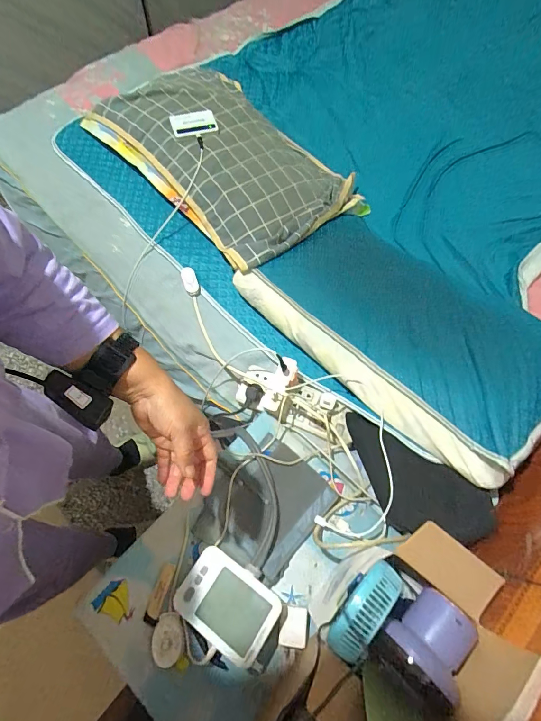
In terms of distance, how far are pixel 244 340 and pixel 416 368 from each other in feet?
1.224

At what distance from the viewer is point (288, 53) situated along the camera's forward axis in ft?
3.539

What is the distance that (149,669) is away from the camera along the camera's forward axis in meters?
0.510

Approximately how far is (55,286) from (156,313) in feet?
1.493

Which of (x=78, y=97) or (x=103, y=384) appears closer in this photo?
(x=103, y=384)

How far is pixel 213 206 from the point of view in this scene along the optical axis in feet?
2.576

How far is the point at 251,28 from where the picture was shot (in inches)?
47.45

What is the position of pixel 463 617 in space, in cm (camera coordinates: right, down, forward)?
(19.5, 26.2, 38.2)

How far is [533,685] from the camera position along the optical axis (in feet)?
0.991

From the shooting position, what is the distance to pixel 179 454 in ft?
1.282

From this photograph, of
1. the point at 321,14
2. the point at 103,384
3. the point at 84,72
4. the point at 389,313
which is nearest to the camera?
the point at 103,384

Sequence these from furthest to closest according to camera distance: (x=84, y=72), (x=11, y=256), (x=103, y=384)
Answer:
1. (x=84, y=72)
2. (x=103, y=384)
3. (x=11, y=256)

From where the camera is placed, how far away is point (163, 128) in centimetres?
82.0

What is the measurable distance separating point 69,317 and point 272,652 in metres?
0.517

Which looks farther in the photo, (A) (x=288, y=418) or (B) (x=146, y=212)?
(B) (x=146, y=212)

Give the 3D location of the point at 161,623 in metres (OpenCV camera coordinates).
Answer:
(-0.155, 0.374, 0.518)

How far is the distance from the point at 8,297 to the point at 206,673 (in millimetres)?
550

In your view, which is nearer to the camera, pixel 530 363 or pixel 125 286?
pixel 530 363

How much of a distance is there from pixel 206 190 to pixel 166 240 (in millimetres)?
139

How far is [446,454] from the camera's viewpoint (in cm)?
59.4

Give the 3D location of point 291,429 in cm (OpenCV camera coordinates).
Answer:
(3.8, 12.5, 66.3)

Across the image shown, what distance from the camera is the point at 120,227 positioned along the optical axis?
0.839m

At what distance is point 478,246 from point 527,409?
0.458 metres
